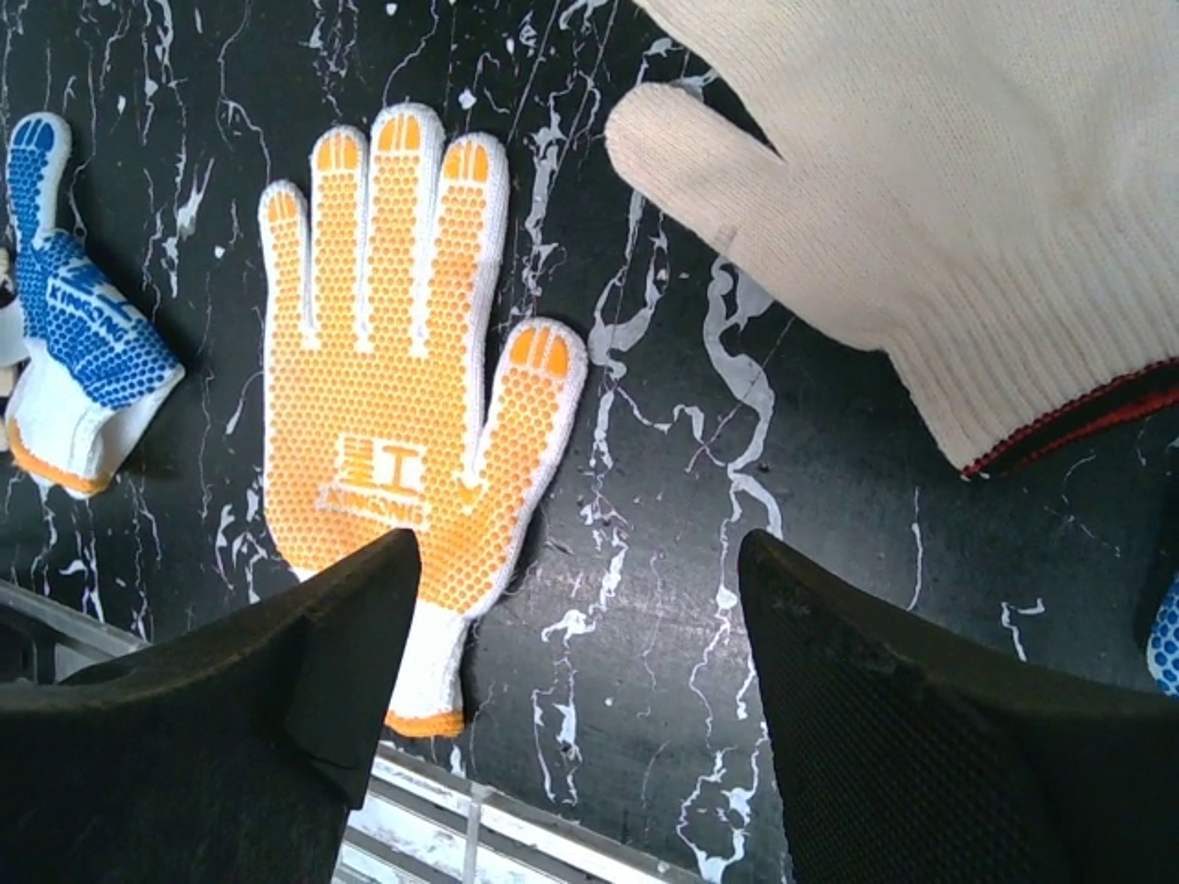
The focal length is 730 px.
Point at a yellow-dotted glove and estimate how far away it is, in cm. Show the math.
Location: (382, 442)
Edges: (419, 105), (431, 735)
Size in pixels = √((431 − 419)² + (735 − 105)²) = 630 px
True size ≈ 23.1 cm
Depth = focal length × true size ÷ size in pixels = 730 × 23.1 ÷ 630 = 26.8 cm
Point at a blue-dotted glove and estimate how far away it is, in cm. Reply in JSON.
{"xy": [100, 372], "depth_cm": 31.8}
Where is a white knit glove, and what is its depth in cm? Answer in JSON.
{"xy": [960, 207], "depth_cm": 18.7}
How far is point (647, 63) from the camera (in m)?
0.23
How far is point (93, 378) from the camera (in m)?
0.32
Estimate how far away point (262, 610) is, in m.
0.10
